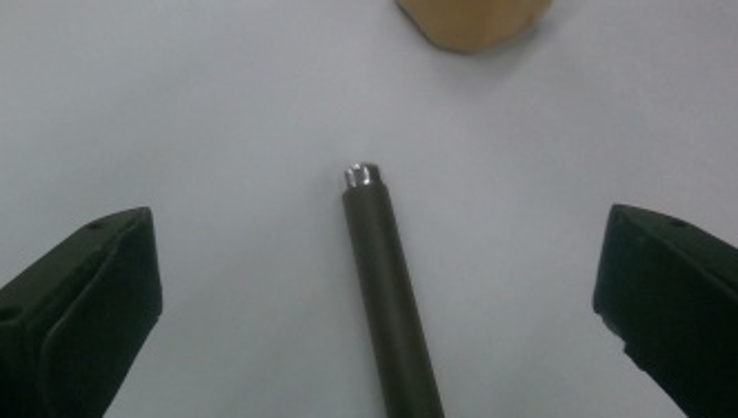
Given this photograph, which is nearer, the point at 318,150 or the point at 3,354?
the point at 3,354

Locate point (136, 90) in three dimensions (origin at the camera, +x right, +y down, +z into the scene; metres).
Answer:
(-0.108, -0.055, 0.212)

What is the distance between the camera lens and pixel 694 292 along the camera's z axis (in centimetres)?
7.5

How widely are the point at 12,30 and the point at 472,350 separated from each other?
0.26 meters

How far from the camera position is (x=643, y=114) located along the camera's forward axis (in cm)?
25.7

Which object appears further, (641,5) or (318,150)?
(641,5)

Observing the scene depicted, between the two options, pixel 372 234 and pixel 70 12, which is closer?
pixel 372 234

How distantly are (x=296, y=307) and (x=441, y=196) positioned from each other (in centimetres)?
8.0

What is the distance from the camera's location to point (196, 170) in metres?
0.20

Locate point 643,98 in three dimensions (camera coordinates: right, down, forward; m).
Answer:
(0.143, -0.058, 0.263)

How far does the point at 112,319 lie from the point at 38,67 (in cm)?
19.5

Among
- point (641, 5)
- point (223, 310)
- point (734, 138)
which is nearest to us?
point (223, 310)

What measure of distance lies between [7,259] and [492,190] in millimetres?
199

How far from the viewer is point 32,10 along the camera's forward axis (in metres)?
0.22

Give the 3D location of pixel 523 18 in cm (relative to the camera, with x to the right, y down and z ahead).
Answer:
(7.7, -9.6, 24.7)

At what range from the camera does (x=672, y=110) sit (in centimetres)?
26.2

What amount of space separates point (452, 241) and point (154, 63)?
0.16m

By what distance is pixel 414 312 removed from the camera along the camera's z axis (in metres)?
0.17

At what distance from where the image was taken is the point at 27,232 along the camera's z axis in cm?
17.5

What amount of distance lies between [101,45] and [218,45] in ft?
0.18

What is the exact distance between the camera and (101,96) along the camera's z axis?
207 millimetres

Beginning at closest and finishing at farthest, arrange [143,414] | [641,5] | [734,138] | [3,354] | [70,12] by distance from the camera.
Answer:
[3,354], [143,414], [70,12], [734,138], [641,5]

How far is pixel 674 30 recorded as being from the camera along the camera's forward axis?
293 millimetres
